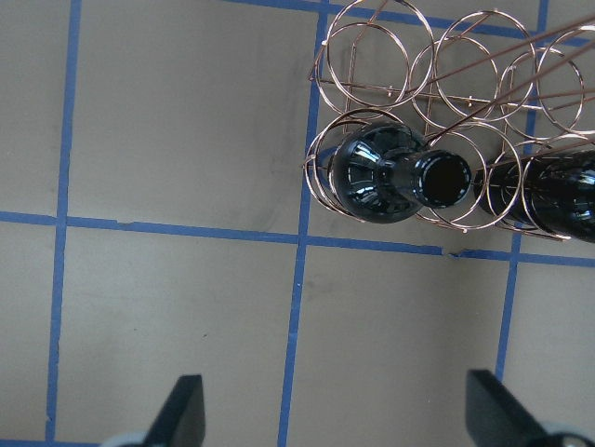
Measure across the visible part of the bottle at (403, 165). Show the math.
Actual span ≈ 6.7 cm
Endpoints: (372, 221), (421, 135)
Span in pixels = √((421 - 372)² + (221 - 135)²) = 99 px
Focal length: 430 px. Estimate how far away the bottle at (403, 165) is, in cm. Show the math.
Distance from the camera = focal length × actual span / span in pixels = 430 × 6.7 / 99 = 29.1 cm
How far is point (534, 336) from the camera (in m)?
0.487
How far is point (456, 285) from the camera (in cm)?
47.4
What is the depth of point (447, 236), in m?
0.469
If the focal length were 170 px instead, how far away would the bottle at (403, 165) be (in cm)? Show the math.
Distance from the camera = focal length × actual span / span in pixels = 170 × 6.7 / 99 = 11.5 cm
